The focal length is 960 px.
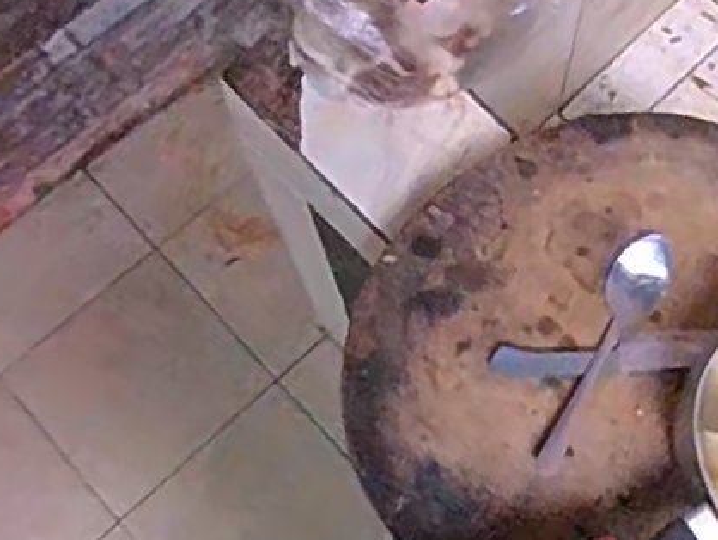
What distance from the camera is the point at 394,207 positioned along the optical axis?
73.4cm

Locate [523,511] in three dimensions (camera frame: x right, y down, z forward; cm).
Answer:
(10.3, 15.0, 59.4)

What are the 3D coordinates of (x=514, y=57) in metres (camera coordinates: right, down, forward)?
(0.123, -0.166, 0.741)

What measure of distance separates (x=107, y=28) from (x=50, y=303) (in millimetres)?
470

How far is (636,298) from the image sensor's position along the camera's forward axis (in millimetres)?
622

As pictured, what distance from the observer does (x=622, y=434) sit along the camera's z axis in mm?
601

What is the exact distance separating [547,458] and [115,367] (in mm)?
1030

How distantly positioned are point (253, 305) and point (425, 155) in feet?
2.590

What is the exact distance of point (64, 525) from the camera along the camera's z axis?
1433mm

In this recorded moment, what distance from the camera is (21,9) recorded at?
1.265 metres

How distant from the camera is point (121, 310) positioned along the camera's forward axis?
5.084 ft

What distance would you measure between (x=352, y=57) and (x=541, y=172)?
0.570ft

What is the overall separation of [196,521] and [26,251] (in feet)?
1.644

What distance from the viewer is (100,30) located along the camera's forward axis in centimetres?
137.8

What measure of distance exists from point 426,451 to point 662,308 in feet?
0.598

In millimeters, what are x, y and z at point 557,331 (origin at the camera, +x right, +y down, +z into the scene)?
(132, 40, 628)

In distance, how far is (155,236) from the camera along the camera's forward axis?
1574mm

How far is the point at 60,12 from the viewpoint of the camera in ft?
4.294
